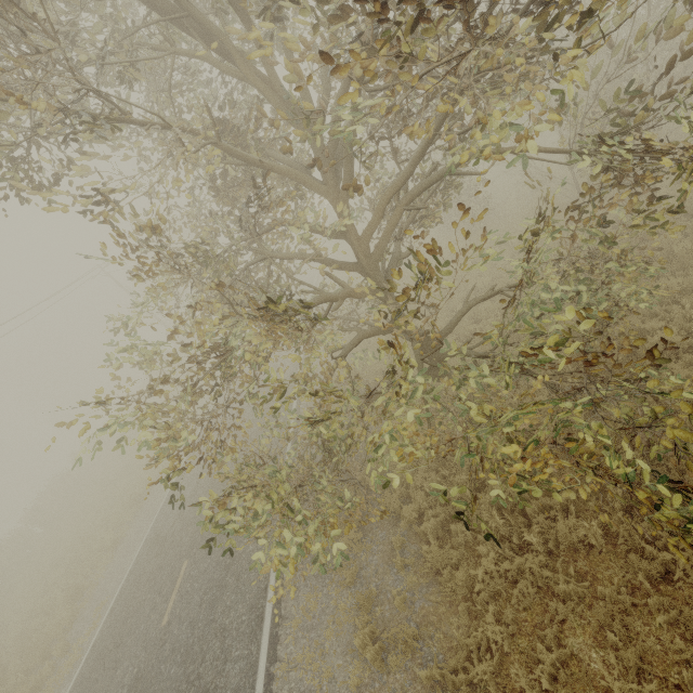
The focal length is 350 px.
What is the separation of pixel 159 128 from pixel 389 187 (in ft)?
11.1

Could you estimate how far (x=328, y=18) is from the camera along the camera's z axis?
3648mm

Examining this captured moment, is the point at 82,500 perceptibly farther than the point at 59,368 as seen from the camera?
No

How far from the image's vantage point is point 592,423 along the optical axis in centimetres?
334

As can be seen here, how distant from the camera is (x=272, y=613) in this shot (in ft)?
25.2

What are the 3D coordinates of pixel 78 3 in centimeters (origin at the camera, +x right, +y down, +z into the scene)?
(-417, -533, 539)

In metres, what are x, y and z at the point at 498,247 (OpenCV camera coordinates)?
(6.64, -4.32, 15.12)

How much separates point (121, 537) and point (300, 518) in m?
15.8

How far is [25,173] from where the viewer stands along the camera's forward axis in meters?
4.73

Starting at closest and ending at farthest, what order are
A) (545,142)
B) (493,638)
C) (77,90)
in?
(77,90) < (493,638) < (545,142)

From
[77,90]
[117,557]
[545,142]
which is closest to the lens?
[77,90]

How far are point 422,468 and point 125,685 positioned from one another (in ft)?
29.3

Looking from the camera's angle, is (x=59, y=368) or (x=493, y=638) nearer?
(x=493, y=638)

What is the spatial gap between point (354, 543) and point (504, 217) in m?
16.9

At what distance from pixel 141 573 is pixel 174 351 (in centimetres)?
1011

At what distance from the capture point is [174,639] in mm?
8594

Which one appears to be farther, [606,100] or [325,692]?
[606,100]

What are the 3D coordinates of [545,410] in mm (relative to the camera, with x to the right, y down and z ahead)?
(4536, 1471, 7910)

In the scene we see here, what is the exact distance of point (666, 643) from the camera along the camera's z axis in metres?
4.27

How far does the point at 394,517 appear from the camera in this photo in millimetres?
7938

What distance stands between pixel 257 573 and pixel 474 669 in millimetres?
5725

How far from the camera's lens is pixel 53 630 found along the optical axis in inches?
477
